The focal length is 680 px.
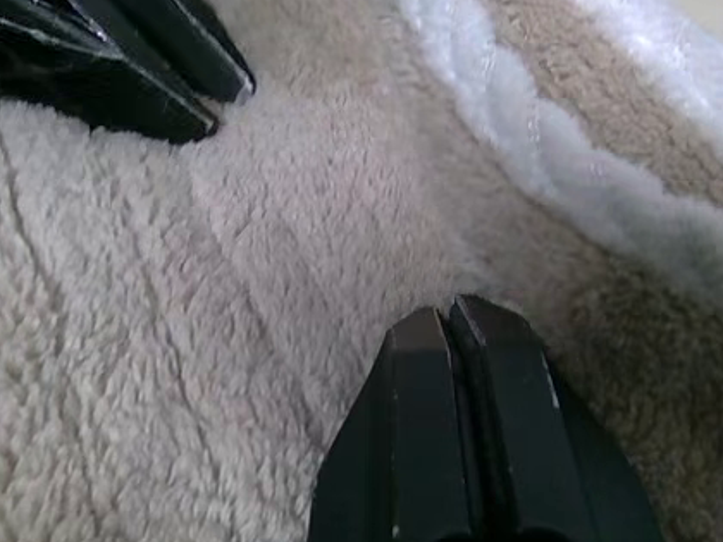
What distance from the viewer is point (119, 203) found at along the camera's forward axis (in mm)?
99

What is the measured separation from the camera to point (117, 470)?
74 mm

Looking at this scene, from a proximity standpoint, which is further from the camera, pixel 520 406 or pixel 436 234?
pixel 436 234

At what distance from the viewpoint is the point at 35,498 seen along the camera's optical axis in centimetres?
7.1

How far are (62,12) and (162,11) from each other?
1.9 cm

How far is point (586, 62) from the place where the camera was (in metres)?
0.095

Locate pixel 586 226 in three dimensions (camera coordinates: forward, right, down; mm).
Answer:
(89, 30, -6)

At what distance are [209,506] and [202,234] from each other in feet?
0.132

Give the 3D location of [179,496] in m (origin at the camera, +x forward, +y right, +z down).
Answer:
(0.074, -0.020, 0.025)

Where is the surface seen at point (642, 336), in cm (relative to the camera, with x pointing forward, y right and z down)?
(8.1, 3.4, 0.8)

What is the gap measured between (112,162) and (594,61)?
0.235ft

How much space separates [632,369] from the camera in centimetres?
7.9

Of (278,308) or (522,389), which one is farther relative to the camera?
(278,308)

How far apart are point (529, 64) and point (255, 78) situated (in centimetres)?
4.5

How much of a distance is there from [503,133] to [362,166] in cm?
2.2

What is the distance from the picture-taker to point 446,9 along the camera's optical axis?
4.23 inches

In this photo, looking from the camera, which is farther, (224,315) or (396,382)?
(224,315)

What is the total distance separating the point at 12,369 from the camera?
0.262ft

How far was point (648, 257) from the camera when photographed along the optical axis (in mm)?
84

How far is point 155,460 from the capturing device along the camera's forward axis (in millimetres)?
76
